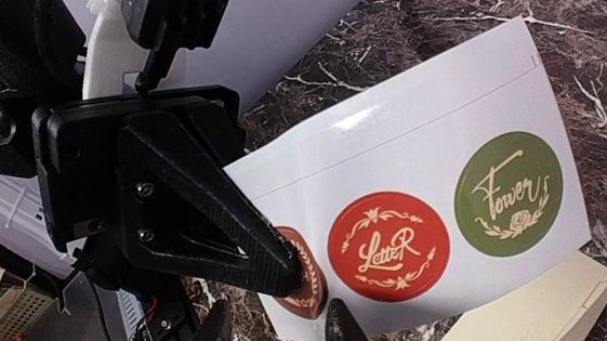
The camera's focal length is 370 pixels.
To drag a selection box from the center of the green sticker at pixel (510, 187) to the center of the red sticker at pixel (388, 246) in top-origin pixel coordinates, would the y displacement be negative or positive?
Answer:
positive
A lid slides in horizontally and hides the green sticker at pixel (510, 187) only after hiding the red sticker at pixel (388, 246). From which side of the image does it enter: right or left?
Answer:
left
Suppose the green sticker at pixel (510, 187) were carried across to the other side of the gripper. Would the gripper then be to the left of it, as the camera sees it?
Answer:
no
Would the sticker strip at pixel (429, 116) survive a crop that discards the right half of the image?
Answer:
no
Treating the picture as a map oriented with south at the top, which is further south: the red sticker at pixel (388, 246) or the sticker strip at pixel (429, 116)?
Answer:
the sticker strip
If this photo were turned upside down, which would then appear higher in it: the green sticker at pixel (510, 187) or the sticker strip at pixel (429, 116)?
Answer:
the green sticker
